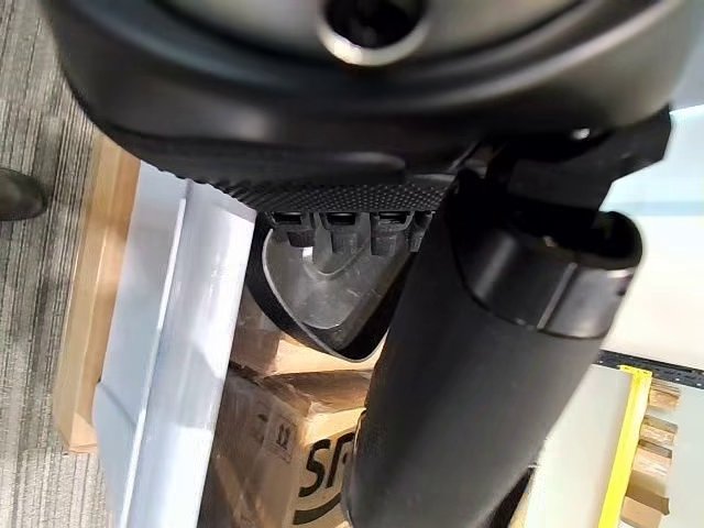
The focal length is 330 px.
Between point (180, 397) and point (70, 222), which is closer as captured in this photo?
point (180, 397)

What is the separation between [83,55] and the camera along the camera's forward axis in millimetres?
43

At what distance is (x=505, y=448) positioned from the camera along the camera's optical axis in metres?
0.061

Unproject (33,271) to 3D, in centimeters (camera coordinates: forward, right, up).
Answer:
(52.8, -54.0, 1.3)

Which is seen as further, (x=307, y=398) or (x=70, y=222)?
(x=70, y=222)

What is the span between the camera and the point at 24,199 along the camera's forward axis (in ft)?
1.534

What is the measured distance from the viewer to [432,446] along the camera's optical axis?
65 millimetres

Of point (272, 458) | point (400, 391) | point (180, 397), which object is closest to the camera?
point (400, 391)

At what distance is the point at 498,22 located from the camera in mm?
36

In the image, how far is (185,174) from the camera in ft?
0.208

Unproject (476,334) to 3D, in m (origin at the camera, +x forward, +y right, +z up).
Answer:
(0.052, 0.017, -0.009)

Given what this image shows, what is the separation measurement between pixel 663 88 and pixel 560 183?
16 millimetres

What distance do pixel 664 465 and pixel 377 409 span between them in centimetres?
108.6

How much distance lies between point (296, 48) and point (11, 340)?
29.04 inches

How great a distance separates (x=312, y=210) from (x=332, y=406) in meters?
0.219

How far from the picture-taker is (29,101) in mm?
498

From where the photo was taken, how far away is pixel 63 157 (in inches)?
21.21

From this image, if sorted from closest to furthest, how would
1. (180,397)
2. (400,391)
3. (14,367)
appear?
1. (400,391)
2. (180,397)
3. (14,367)

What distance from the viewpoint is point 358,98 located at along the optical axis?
0.140 feet

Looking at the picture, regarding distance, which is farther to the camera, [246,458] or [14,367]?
[14,367]

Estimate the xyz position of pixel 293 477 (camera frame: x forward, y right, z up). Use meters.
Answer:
(0.254, -0.057, -0.152)

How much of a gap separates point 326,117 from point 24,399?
0.763m

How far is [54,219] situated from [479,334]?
2.398 feet
